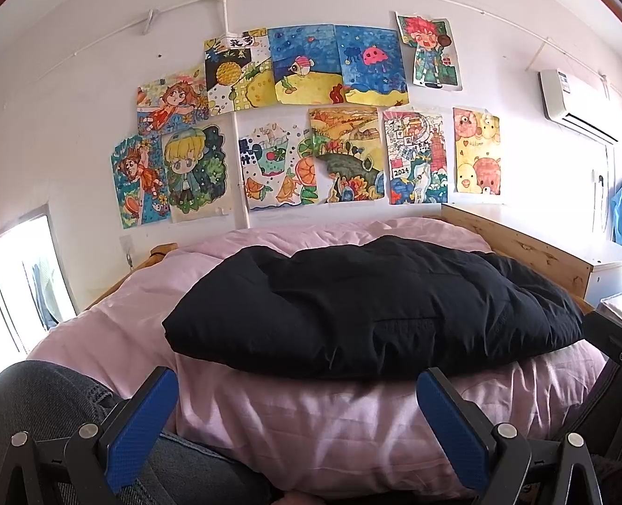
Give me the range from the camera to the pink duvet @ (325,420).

9.3 in

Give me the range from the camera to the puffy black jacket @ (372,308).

9.9 in

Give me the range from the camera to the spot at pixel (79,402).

4.8 in

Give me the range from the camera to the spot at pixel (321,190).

41.3 in

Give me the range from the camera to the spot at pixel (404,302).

10.0 in

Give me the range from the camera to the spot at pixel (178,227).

41.2 in

